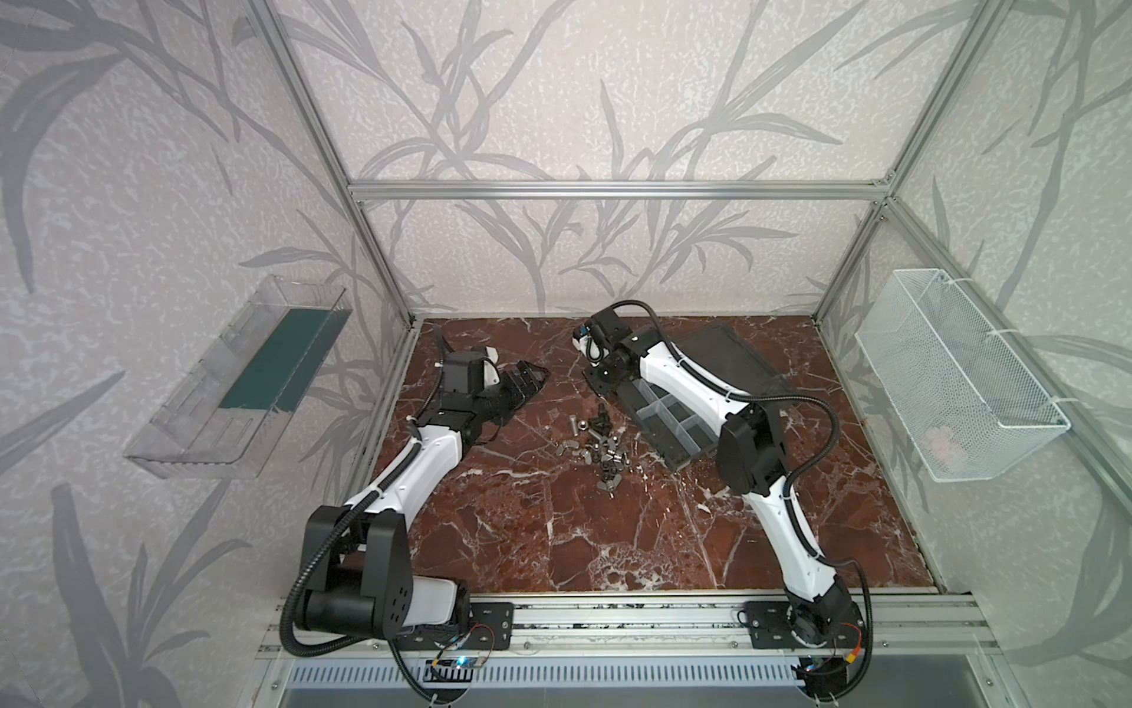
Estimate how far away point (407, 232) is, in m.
1.068
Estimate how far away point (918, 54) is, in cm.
78.7
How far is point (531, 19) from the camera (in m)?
0.749
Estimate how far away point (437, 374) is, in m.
1.121
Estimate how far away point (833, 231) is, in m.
1.079
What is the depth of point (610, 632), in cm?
75.6
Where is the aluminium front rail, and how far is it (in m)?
(536, 628), 0.766 m
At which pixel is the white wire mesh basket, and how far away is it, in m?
(984, 423), 0.615 m
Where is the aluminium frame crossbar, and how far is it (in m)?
(382, 188), 0.962 m
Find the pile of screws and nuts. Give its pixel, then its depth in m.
(596, 445), 0.969 m
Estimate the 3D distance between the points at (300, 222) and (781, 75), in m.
0.962
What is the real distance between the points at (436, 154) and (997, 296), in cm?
109.1
